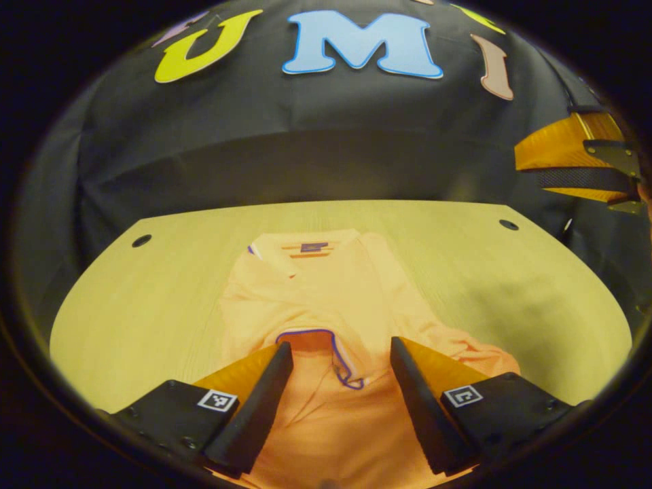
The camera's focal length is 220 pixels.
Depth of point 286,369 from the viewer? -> Approximately 12.0 centimeters.
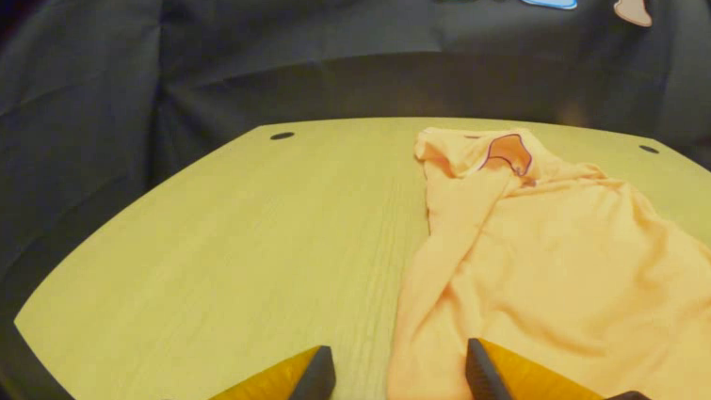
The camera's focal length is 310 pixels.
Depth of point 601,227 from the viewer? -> Approximately 23.3 centimeters.
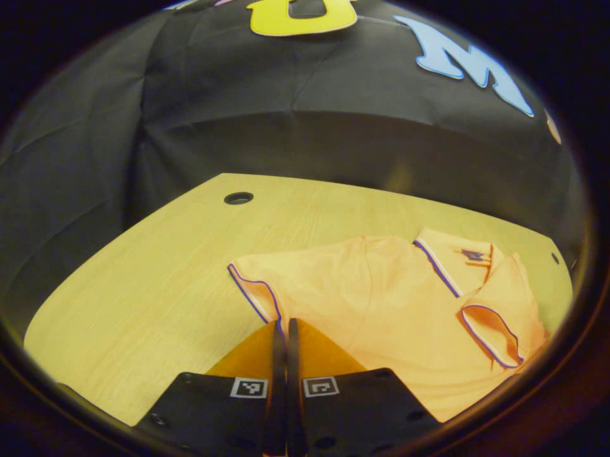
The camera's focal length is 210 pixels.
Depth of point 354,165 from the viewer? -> Approximately 43.5 centimeters.
